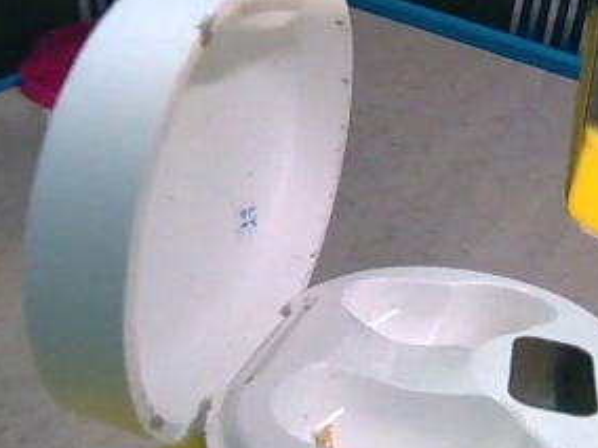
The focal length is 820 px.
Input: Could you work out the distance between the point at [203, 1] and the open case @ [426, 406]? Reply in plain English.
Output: It's about 0.038 metres.
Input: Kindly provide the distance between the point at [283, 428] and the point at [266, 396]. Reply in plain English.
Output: About 0.004 metres, straight-line.
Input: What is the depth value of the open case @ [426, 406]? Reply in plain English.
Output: I'd estimate 0.071 metres.
